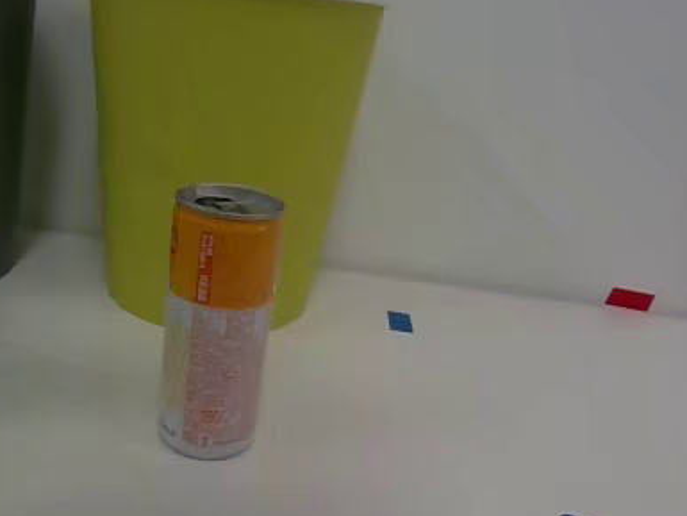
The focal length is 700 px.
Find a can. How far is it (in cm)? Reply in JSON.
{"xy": [225, 258], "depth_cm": 31.4}
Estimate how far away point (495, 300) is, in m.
0.65
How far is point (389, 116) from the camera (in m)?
0.60
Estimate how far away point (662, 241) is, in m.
0.65
